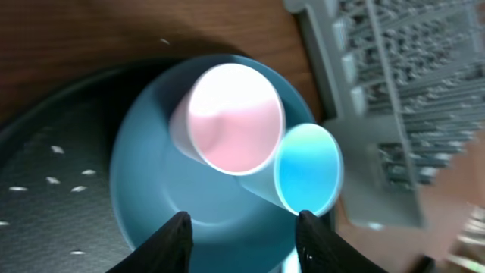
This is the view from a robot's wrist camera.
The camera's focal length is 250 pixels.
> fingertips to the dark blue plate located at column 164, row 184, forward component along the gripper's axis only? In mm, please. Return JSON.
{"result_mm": 112}
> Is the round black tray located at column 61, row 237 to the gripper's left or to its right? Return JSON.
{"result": "left"}
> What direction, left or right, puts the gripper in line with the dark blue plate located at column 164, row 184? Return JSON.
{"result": "left"}
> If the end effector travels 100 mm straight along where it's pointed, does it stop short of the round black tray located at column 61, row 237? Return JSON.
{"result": false}
